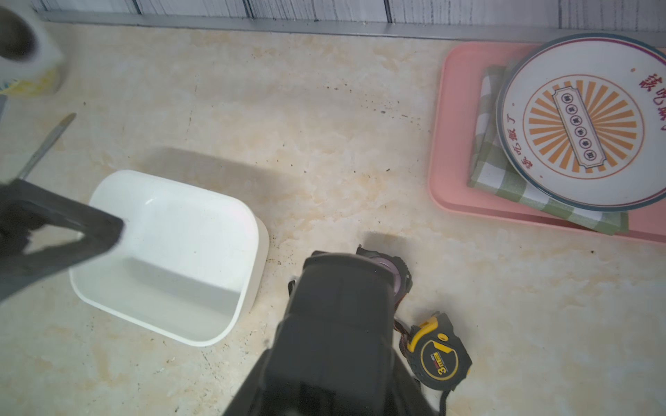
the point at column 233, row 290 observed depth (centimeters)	33.1
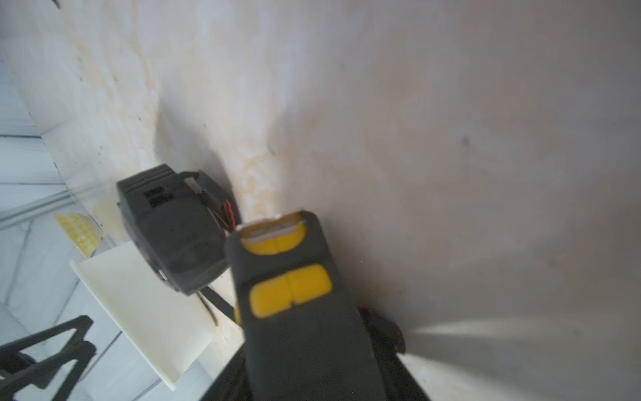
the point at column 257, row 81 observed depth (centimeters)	7.0
